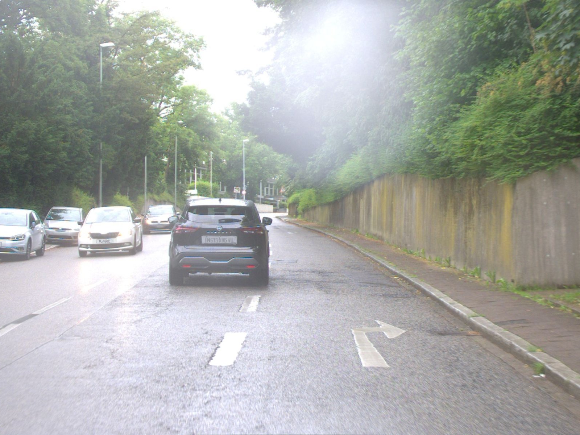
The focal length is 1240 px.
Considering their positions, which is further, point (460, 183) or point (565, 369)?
point (460, 183)

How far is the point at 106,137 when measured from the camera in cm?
6542

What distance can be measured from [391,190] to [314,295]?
2578 cm

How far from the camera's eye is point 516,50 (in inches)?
927

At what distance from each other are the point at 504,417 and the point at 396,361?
119 inches

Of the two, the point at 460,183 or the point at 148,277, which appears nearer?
the point at 148,277

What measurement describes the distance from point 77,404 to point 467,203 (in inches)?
698

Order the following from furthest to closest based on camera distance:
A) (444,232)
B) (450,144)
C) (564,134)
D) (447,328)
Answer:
(444,232)
(450,144)
(564,134)
(447,328)

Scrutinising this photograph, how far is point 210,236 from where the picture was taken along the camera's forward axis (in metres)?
21.7

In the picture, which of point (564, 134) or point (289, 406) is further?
point (564, 134)

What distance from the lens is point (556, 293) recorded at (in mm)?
18783

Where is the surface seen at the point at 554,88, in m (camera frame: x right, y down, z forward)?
(4.25, -2.06, 20.03)

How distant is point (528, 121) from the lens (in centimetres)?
1993

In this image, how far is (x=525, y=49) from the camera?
2325cm

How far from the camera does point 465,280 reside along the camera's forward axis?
2308 centimetres

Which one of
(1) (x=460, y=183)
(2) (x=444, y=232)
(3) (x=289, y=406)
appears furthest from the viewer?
(2) (x=444, y=232)

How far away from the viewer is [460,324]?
16073 millimetres

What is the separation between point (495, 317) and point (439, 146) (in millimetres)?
10068

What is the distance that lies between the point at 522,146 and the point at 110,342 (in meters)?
8.91

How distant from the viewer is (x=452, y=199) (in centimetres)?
2874

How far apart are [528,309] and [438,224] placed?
15.0 m

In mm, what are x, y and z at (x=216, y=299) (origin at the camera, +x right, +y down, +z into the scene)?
(-1139, 1267, 19254)

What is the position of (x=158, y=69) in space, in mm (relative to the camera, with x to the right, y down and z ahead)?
(-8264, -9234, 77899)
